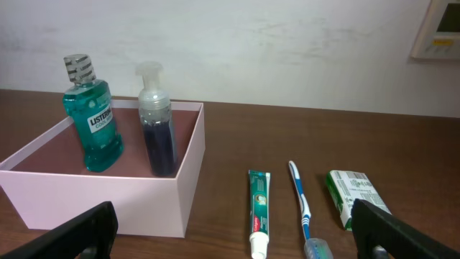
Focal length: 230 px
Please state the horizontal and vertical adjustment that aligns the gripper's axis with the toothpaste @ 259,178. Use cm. 4.7 right, 14.4 down
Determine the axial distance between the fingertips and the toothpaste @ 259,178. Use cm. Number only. 21.8
